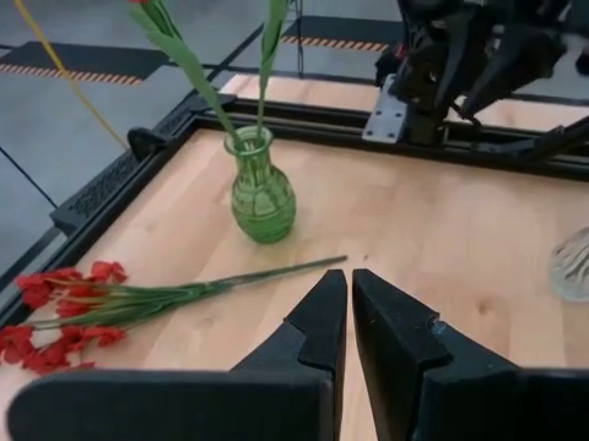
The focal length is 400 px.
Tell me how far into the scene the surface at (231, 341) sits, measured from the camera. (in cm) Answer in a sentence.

The z-distance from the camera to the surface at (231, 341) is 39.7 centimeters.

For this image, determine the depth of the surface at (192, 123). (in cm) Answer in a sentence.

The range from the camera to the surface at (192, 123) is 66.0 centimeters.

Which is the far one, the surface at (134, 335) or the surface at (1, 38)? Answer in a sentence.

Looking at the surface at (134, 335) and the surface at (1, 38), the one further back is the surface at (1, 38).

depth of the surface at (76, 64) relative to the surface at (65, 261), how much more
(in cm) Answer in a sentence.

The front-to-back separation from the surface at (65, 261) back to the surface at (76, 64) is 264.6 centimeters.

